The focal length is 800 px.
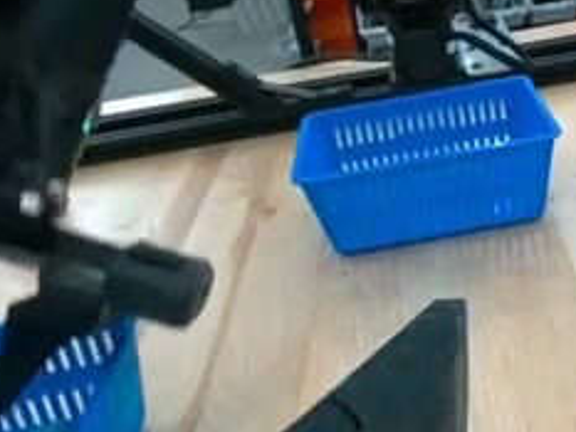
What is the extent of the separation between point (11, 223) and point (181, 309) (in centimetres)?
6.5

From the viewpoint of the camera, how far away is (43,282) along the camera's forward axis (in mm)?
309

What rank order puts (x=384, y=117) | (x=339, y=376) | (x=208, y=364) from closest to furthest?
(x=339, y=376), (x=208, y=364), (x=384, y=117)

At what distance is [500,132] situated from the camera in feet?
1.69

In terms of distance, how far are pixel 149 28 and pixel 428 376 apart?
0.63 meters

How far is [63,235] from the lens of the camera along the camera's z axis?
1.059 ft

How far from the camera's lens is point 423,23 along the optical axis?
644 mm

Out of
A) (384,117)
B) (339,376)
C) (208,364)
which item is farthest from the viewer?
(384,117)

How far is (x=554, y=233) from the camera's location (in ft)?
1.44

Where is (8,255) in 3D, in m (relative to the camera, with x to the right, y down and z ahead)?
(-0.098, 0.014, 0.318)

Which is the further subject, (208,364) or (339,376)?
(208,364)

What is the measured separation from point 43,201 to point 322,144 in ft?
0.80

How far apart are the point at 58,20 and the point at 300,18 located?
2.52m

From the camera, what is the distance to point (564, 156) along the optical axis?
0.52 m

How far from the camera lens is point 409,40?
0.65 meters

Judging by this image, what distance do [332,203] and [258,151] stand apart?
231 millimetres

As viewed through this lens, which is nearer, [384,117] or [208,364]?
[208,364]

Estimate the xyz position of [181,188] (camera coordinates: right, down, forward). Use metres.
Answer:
(-0.076, -0.021, 0.634)

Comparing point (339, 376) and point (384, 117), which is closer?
point (339, 376)

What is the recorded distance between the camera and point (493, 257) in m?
0.43

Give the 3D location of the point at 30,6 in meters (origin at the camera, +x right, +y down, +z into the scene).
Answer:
(-0.083, -0.071, 0.289)

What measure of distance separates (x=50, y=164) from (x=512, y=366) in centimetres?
20.6

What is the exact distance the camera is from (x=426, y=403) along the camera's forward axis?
0.239 ft
